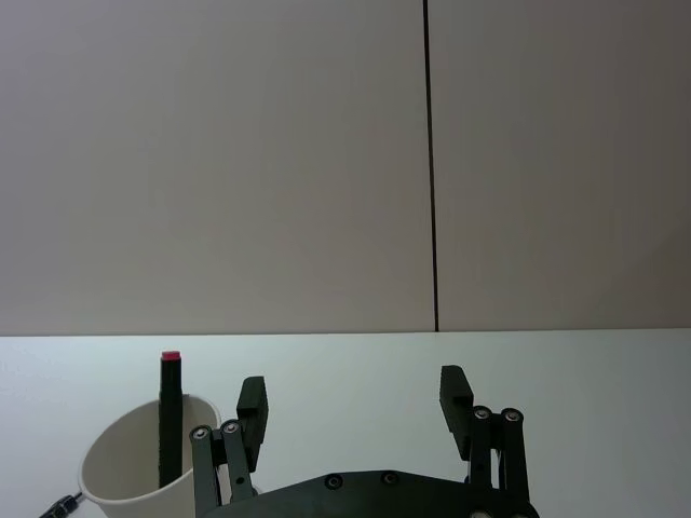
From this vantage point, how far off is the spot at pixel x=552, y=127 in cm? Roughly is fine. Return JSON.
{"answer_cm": 42}

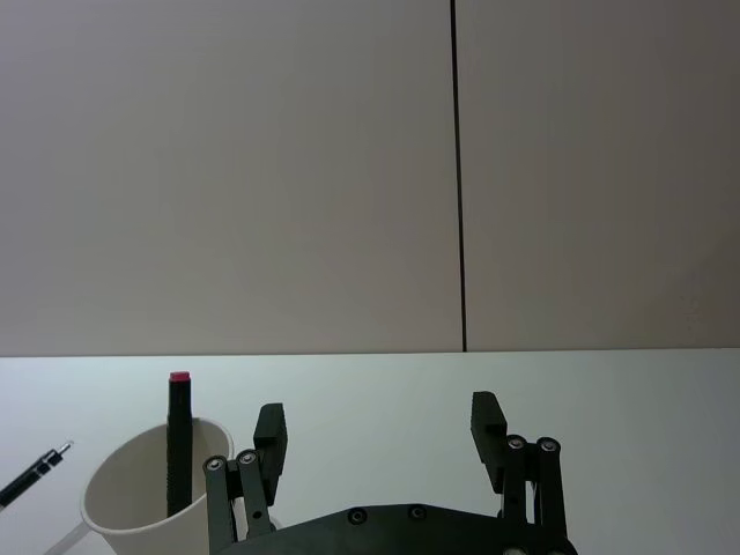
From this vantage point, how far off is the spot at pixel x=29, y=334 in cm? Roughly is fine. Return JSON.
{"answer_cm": 64}

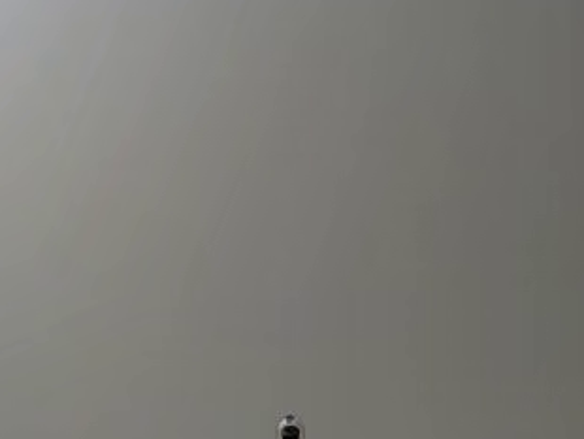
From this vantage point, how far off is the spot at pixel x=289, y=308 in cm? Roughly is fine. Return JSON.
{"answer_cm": 51}

